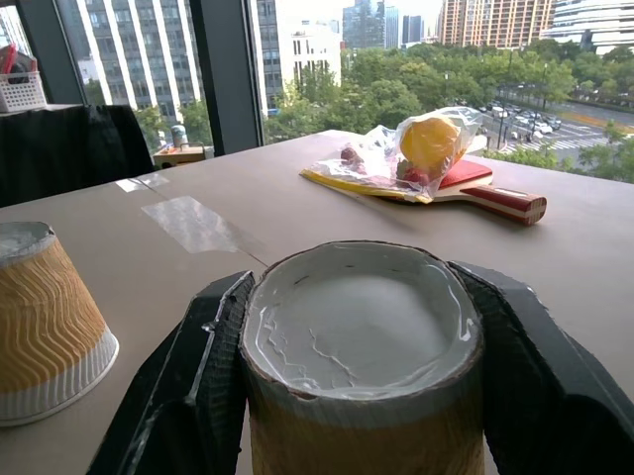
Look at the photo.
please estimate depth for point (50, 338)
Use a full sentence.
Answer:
From where the picture was taken, point (50, 338) is about 19.5 cm away.
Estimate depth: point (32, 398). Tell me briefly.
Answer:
Looking through the camera, point (32, 398) is about 20.0 cm away.
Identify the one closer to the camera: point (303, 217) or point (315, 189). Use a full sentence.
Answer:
Point (303, 217) and point (315, 189) differ in depth, and the closer of them is point (303, 217).
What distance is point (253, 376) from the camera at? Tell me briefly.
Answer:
Point (253, 376) appears at a camera distance of 7.2 cm.
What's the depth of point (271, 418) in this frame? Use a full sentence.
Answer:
Seen from the camera, point (271, 418) lies at a depth of 7.1 cm.
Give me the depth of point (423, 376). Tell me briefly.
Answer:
The depth at point (423, 376) is 6.7 cm.
